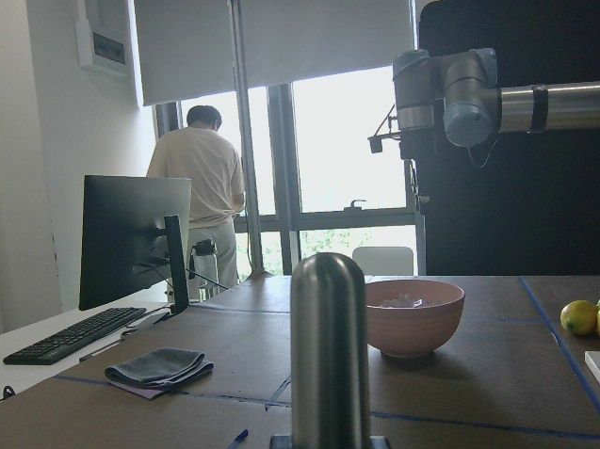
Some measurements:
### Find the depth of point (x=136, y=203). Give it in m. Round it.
1.14

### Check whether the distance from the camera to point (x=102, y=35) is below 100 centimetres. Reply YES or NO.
NO

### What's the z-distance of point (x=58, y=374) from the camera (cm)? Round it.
75

